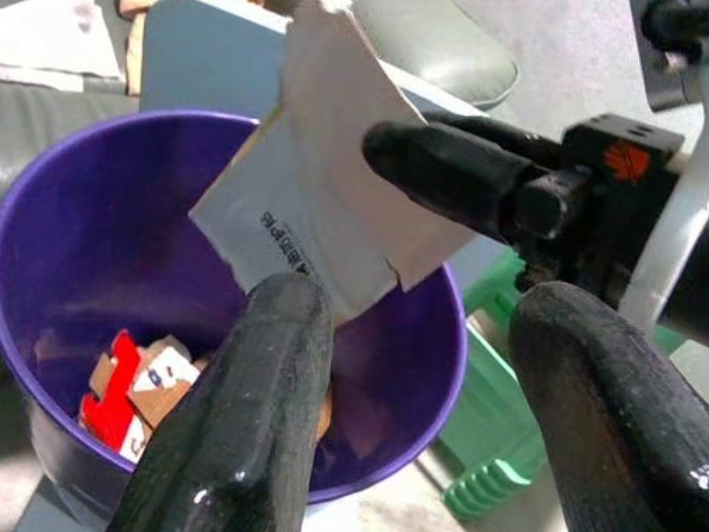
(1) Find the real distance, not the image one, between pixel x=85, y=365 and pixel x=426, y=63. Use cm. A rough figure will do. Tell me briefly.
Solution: The straight-line distance between pixel x=85, y=365 and pixel x=426, y=63 is 56 cm.
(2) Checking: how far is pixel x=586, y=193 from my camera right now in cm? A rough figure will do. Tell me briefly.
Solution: From the lens, pixel x=586, y=193 is about 15 cm away.
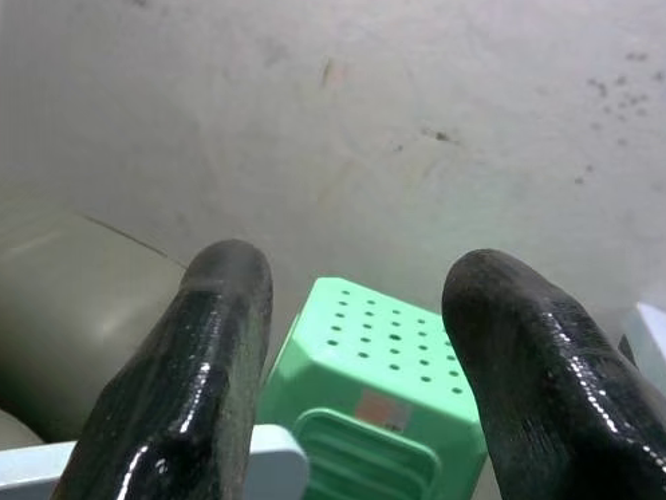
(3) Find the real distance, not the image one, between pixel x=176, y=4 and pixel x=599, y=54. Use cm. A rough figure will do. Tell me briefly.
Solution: The straight-line distance between pixel x=176, y=4 and pixel x=599, y=54 is 74 cm.
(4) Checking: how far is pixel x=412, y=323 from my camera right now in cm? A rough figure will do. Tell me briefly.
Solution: From the lens, pixel x=412, y=323 is about 80 cm away.
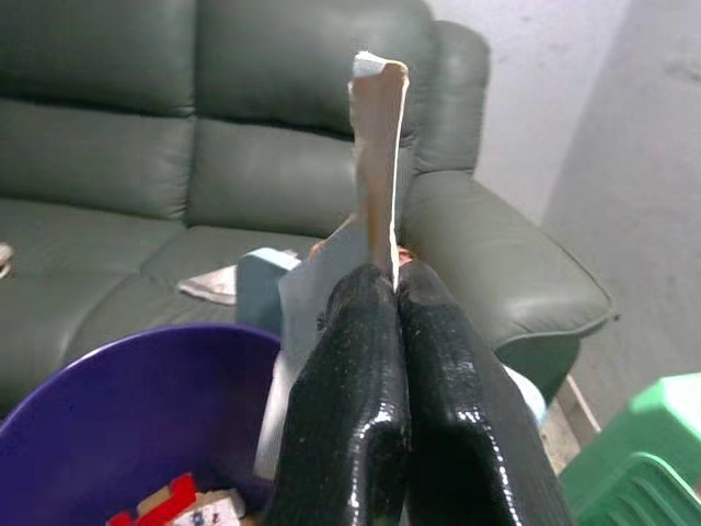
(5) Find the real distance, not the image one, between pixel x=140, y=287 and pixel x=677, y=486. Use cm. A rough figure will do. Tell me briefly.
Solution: The straight-line distance between pixel x=140, y=287 and pixel x=677, y=486 is 82 cm.
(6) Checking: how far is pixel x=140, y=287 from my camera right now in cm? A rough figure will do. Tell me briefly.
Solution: From the lens, pixel x=140, y=287 is about 80 cm away.
